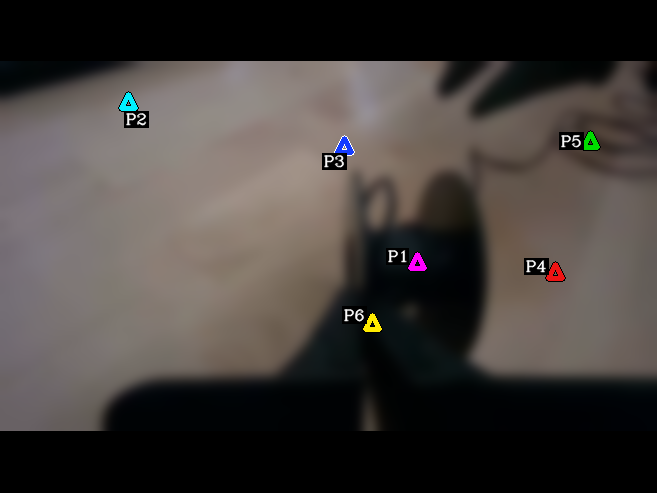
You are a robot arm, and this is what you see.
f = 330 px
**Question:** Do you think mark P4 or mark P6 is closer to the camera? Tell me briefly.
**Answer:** Mark P6, by the look of it.

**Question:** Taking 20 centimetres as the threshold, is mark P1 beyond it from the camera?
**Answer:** no

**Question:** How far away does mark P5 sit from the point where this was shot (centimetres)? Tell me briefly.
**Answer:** About 27.5 centimetres from the camera.

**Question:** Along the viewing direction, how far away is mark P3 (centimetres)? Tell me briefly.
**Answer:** It's about 22.9 centimetres away.

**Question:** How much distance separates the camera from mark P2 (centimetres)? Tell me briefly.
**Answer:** I'd estimate 23.2 centimetres.

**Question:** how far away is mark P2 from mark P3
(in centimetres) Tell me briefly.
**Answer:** Best guess: 15.5 centimetres.

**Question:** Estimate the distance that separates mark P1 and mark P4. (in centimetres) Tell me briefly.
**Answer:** Estimated: 11.2 centimetres.

